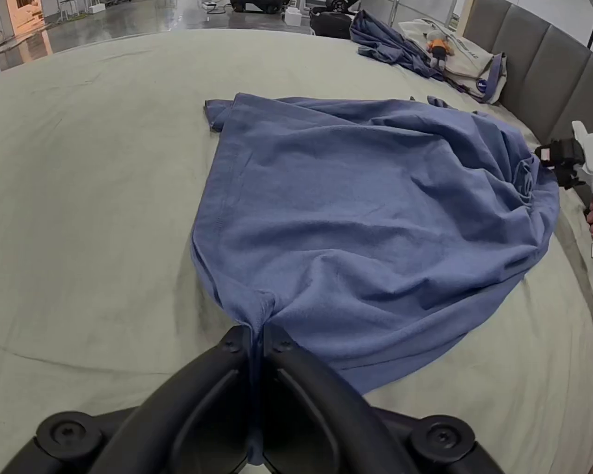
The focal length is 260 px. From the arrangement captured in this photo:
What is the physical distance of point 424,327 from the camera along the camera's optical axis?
0.17 meters

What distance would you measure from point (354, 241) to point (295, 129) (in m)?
0.14

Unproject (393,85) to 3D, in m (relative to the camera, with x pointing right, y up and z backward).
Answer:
(0.209, 0.302, -0.462)

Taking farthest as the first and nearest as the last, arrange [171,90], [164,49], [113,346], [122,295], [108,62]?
[164,49] > [108,62] > [171,90] > [122,295] > [113,346]

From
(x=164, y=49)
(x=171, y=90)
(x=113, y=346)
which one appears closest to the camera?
(x=113, y=346)

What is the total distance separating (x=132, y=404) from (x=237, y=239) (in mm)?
132

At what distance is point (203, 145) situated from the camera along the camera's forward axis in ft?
0.82

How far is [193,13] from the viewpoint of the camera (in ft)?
8.23

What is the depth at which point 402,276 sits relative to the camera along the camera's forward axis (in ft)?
0.61

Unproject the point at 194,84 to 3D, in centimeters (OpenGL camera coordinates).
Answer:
(-14.7, 23.0, -33.0)

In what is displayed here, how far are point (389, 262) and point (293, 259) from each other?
73 mm

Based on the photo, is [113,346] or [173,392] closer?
[173,392]

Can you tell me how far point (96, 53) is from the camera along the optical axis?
394mm

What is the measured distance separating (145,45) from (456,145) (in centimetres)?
65.6

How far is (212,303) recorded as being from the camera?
16.5cm

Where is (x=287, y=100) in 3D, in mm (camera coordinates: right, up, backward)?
(-8, 181, -321)

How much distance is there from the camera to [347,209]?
217 millimetres

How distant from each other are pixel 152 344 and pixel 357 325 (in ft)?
0.42

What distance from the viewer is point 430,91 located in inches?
19.54

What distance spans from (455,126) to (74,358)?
1.413ft

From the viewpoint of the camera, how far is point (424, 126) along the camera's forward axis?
28.2 centimetres

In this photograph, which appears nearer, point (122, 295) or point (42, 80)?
point (122, 295)

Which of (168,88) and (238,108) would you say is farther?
(168,88)
